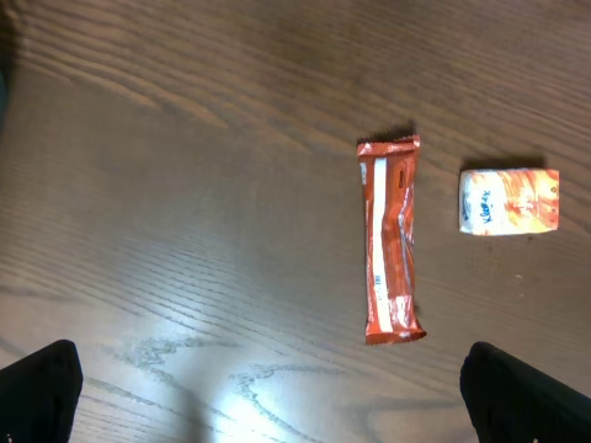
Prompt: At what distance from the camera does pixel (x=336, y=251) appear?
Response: 363 millimeters

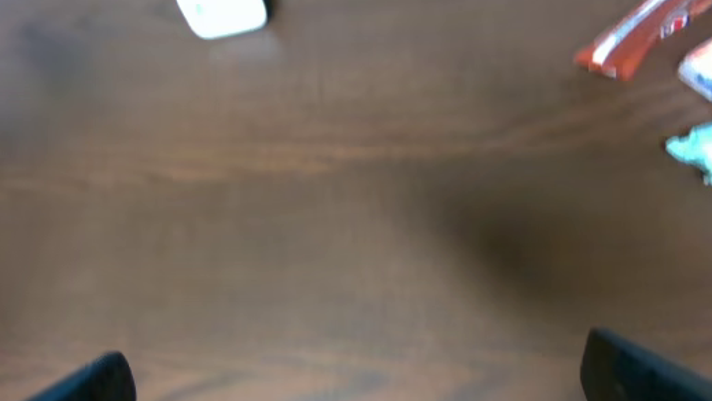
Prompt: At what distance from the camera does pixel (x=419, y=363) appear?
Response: 324 millimeters

